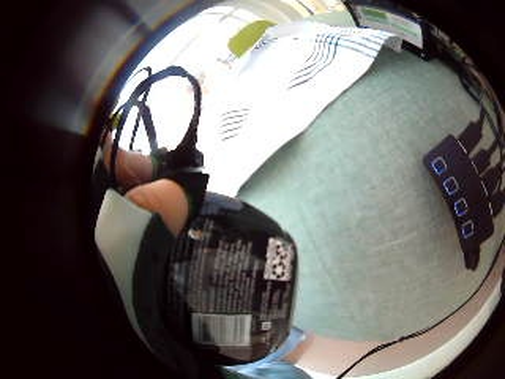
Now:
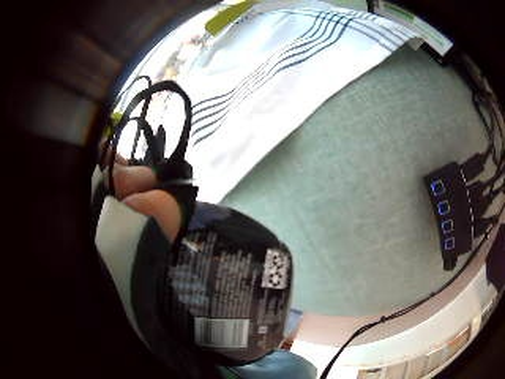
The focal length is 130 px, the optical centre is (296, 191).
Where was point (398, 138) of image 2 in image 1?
[390, 128]
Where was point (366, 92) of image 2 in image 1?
[358, 96]
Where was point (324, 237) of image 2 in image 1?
[326, 234]
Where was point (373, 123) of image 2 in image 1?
[365, 119]
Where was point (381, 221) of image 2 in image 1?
[384, 214]
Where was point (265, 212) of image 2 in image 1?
[272, 209]
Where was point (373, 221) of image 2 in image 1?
[376, 214]
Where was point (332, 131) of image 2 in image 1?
[330, 131]
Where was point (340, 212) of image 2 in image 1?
[340, 205]
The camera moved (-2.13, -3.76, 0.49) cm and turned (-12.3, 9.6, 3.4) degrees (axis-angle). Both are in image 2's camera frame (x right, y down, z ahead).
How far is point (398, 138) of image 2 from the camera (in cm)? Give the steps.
In image 1: (390, 128)
Lens distortion: too large to triangulate
Depth ≈ 8.6 cm
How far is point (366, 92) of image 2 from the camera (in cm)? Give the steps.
In image 1: (358, 96)
Lens distortion: too large to triangulate
Depth ≈ 8.6 cm
